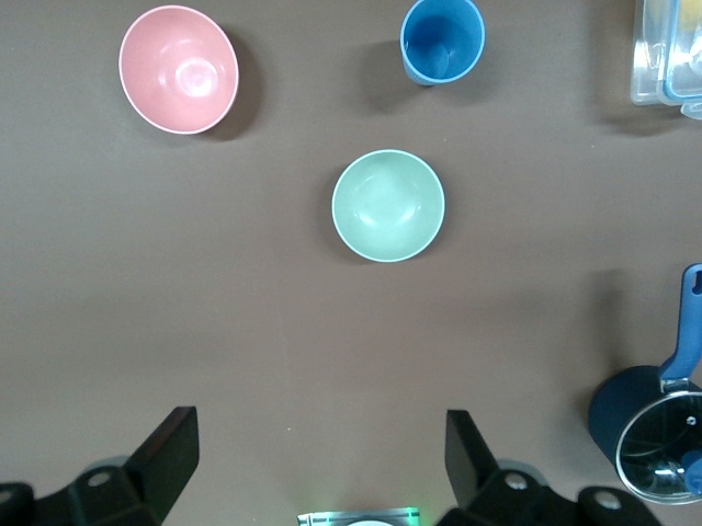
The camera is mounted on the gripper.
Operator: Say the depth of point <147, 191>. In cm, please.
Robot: 56.5 centimeters
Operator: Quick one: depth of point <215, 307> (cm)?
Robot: 60.3 centimeters
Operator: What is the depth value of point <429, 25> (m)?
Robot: 0.479 meters
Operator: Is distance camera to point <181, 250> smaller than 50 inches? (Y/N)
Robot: Y
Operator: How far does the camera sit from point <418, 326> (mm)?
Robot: 606 millimeters
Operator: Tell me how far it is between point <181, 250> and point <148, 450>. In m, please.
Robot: 0.504 meters
